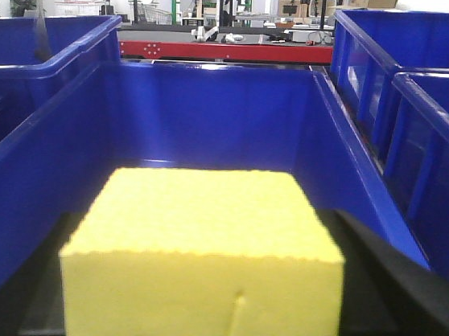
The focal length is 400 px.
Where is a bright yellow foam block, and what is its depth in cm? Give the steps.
Position in the image: (178, 252)
Endpoints: (60, 252), (339, 252)
Apparent size = 339 - 60 = 279 px
Actual size: about 4.9 cm
Depth = focal length * actual size / apparent size = 400 * 4.9 / 279 = 7.0 cm
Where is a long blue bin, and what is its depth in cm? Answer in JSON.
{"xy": [125, 114], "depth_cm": 64.8}
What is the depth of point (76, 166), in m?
0.530
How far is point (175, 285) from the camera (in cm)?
6.9
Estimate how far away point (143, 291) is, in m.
0.070
